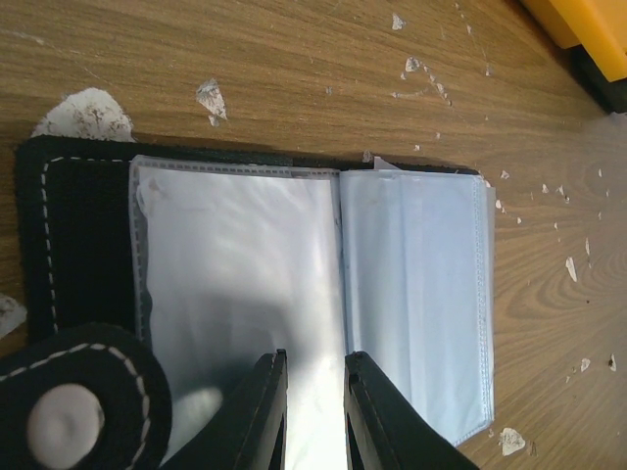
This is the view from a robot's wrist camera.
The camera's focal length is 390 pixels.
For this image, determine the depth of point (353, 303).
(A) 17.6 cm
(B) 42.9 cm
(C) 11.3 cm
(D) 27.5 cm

C

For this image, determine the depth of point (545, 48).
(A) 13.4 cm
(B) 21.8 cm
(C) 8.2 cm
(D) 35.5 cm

B

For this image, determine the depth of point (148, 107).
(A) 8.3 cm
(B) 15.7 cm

A

